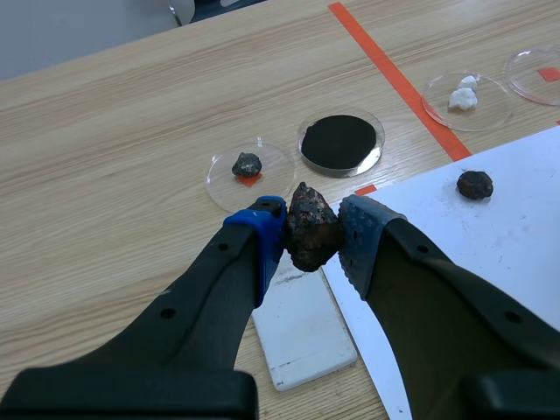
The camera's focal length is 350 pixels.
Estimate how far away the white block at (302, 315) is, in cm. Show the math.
Actual size ≈ 6.2 cm
Edge pixels: (257, 334), (334, 303)
Size in pixels = √((334 - 257)² + (334 - 303)²) = 83 px
Distance from the camera = focal length × actual size / size in pixels = 350 × 6.2 / 83 = 26.1 cm
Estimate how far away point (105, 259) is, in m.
0.32
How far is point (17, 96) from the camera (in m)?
0.48
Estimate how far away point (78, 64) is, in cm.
50.3
